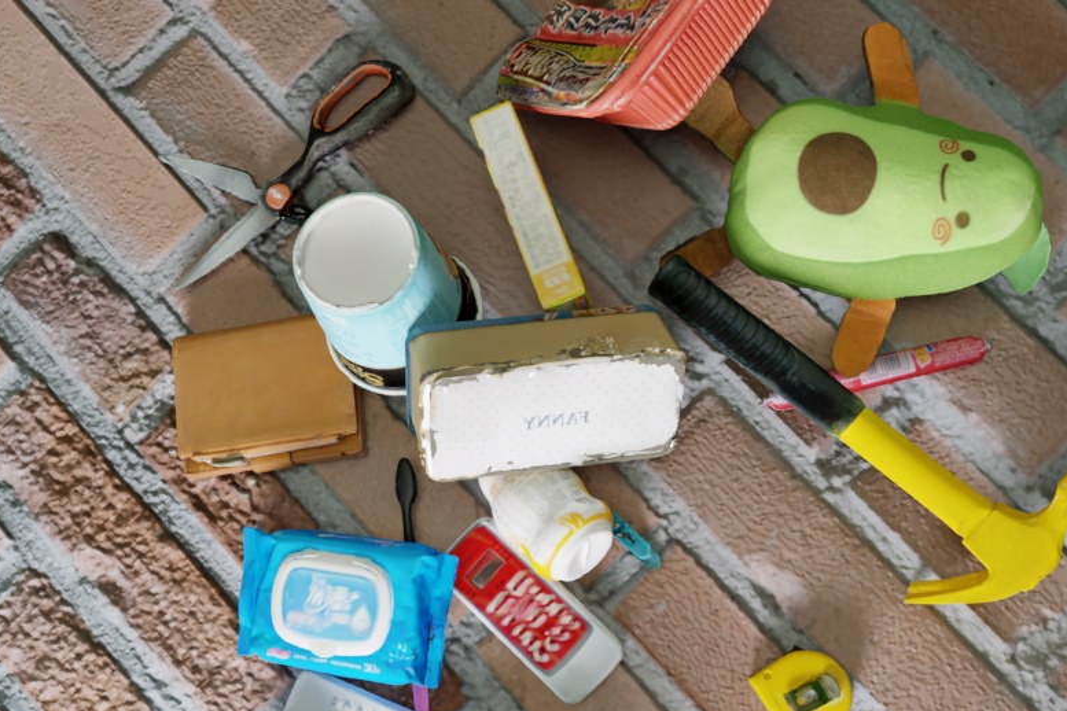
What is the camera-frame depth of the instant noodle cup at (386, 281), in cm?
80.4
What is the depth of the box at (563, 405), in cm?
79.1
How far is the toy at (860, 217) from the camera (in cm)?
80.1
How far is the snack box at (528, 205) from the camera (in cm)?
83.5
